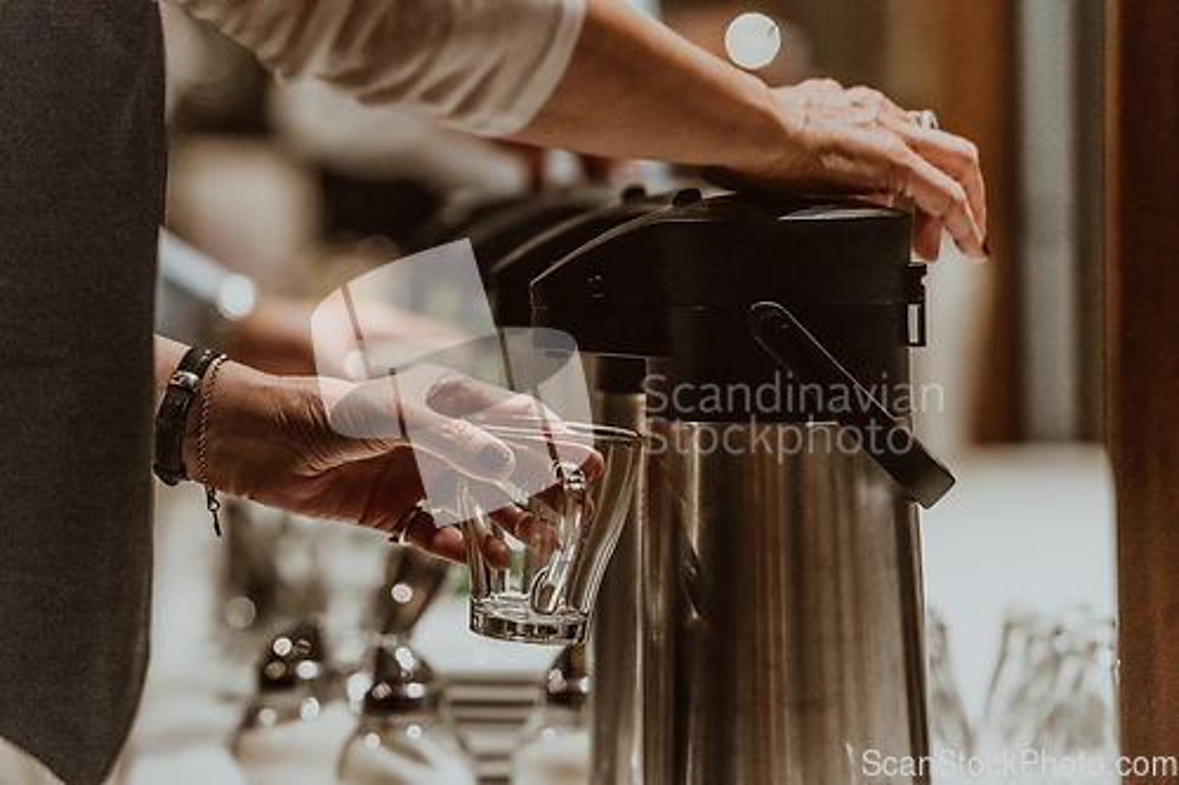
how far away is the clear glass tumbler near <548, 529> from the black wristwatch near <178, 413>
[A] 0.271 meters
[B] 0.177 meters
-> [B] 0.177 meters
what length is the clear glass tumbler near <548, 529>
[A] 0.092 meters
[B] 0.181 meters
-> [A] 0.092 meters
What is the depth value of the clear glass tumbler near <548, 529>?
[A] 0.328 meters
[B] 0.075 meters
[C] 0.688 meters
[D] 0.157 meters
-> [C] 0.688 meters
